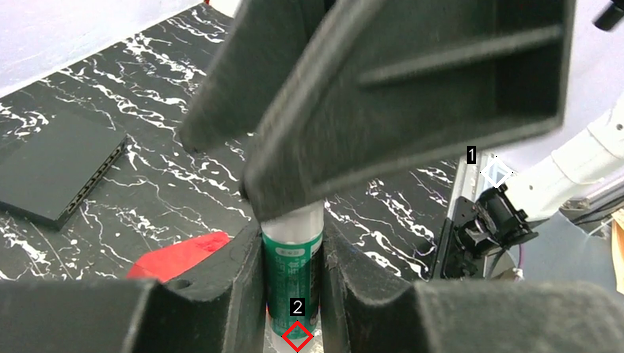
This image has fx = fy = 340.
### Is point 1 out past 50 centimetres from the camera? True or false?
True.

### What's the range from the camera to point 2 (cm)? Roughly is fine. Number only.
12

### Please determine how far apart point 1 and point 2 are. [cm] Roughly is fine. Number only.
79

